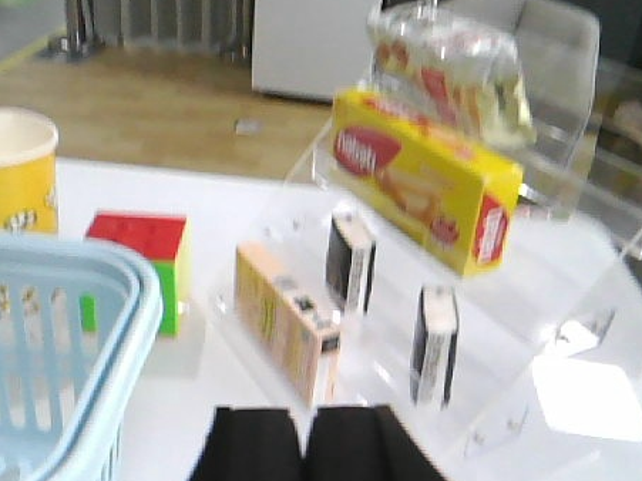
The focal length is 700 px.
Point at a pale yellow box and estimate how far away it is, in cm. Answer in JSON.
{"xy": [447, 189], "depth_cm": 51.1}
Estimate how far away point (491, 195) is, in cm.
48.4
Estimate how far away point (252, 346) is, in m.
0.66
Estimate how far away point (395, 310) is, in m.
0.60
